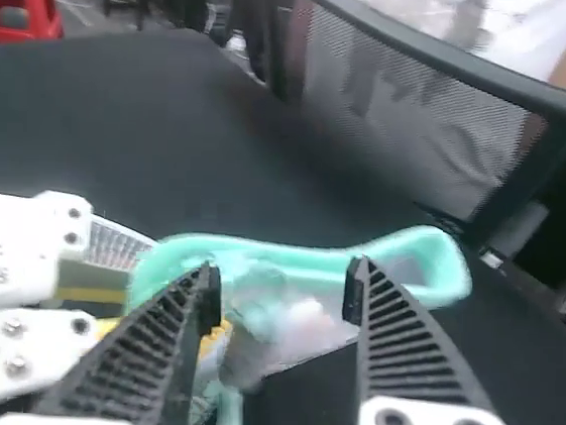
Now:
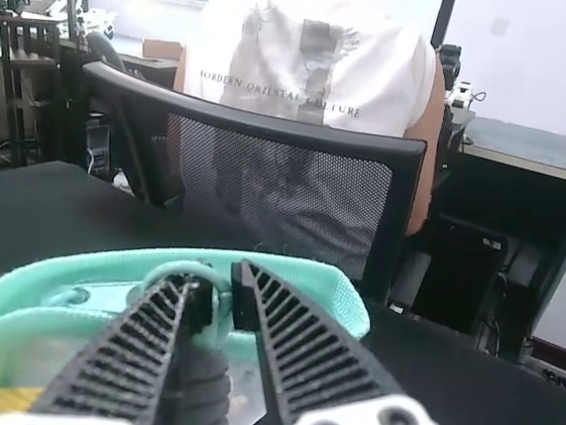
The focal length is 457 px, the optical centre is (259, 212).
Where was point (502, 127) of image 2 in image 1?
out of view
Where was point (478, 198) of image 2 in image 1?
out of view
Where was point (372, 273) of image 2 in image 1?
[482, 219]
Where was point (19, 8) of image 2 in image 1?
out of view
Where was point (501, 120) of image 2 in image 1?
out of view
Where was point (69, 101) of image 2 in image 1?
out of view
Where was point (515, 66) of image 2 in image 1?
out of view
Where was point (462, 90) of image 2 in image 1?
out of view
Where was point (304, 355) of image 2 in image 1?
on the gripper
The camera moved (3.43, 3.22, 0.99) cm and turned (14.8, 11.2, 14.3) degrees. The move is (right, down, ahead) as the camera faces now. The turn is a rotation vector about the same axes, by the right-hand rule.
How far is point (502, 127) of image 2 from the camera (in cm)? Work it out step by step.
Same point in image 1: out of view, so can't triangulate
Depth by eye ≈ 186.1 cm
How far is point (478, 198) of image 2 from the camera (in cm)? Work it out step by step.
Same point in image 1: out of view, so can't triangulate
Depth by eye ≈ 183.3 cm
